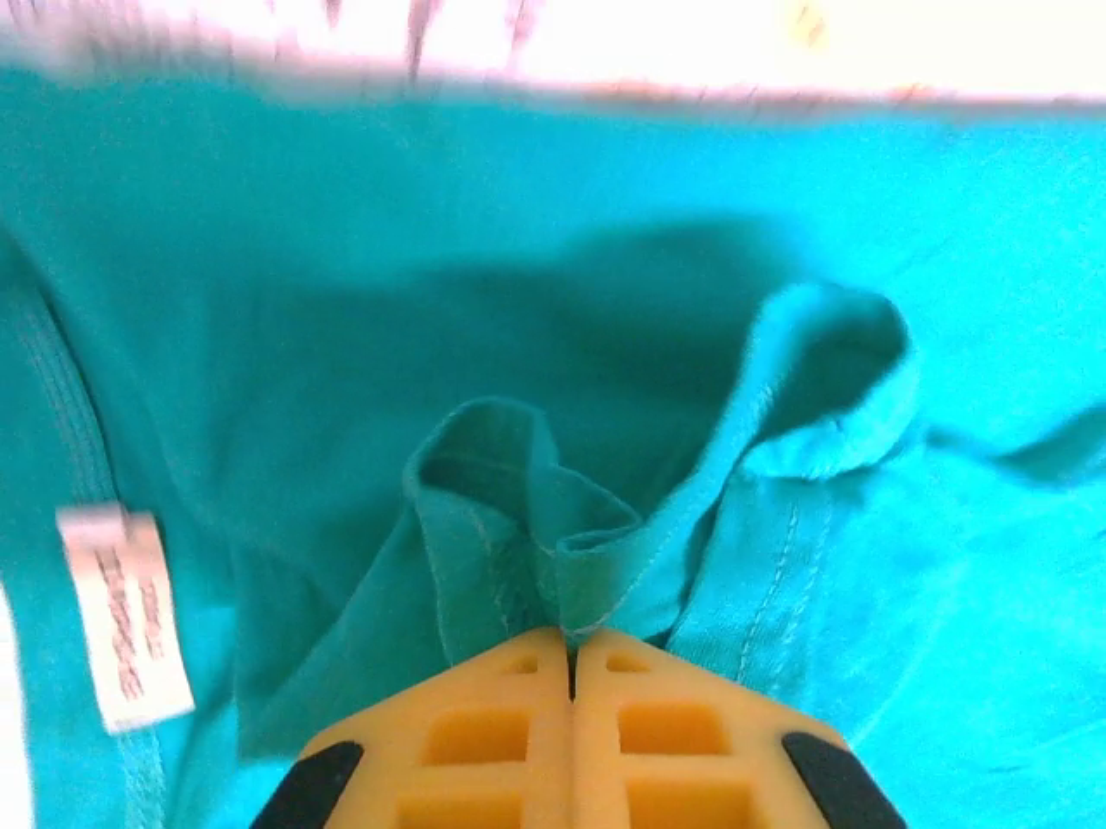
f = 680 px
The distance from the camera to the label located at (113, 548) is 132 mm.
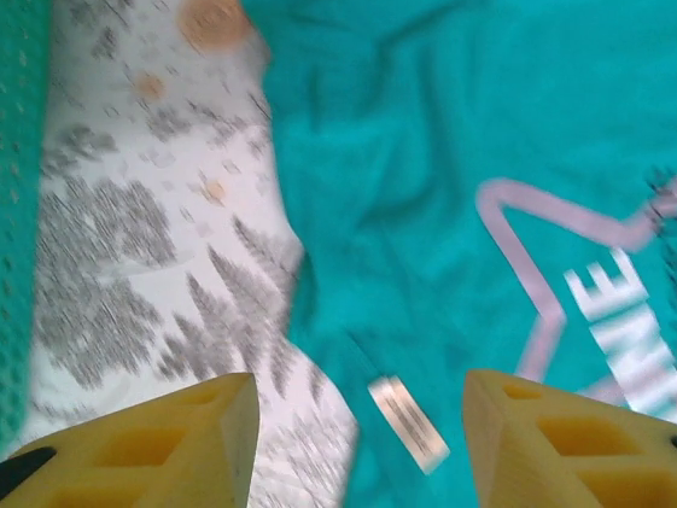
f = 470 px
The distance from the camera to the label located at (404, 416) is 235 mm.
